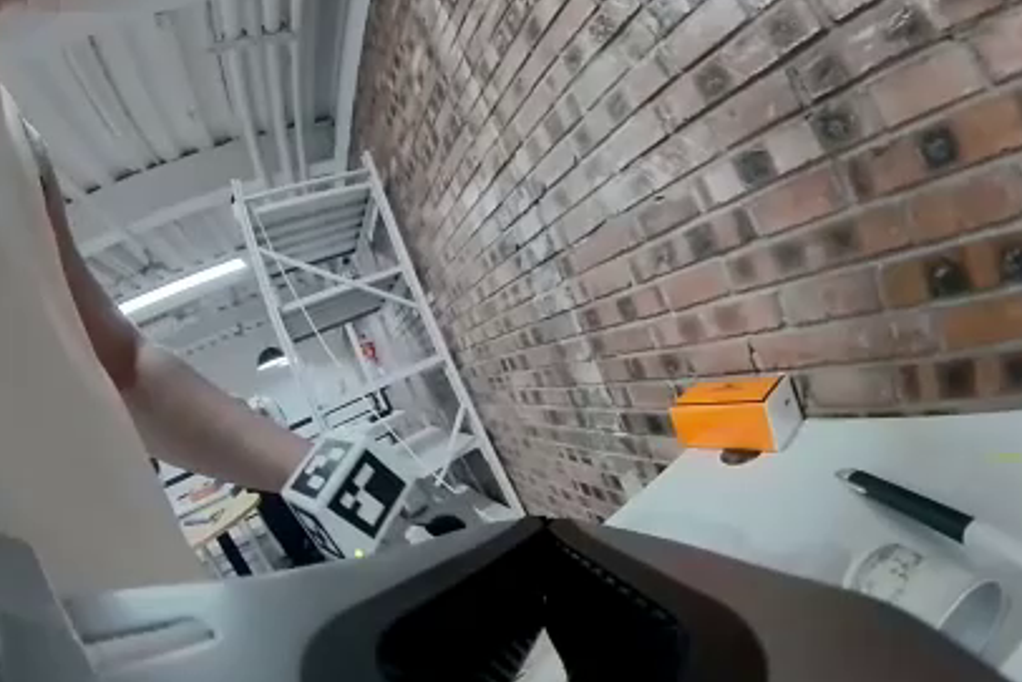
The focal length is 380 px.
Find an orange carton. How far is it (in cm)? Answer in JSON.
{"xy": [738, 411], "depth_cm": 46.1}
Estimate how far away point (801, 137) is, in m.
0.36
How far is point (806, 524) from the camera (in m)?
0.31
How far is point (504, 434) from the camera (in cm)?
149.5
